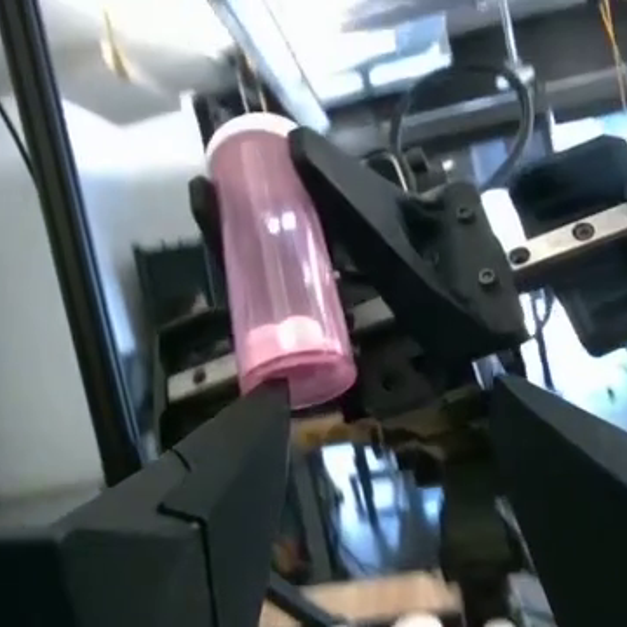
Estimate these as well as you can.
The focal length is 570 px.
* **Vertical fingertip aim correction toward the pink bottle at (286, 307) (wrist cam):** Up.
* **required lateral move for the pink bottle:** Left.
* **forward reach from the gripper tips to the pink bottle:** 5 mm.
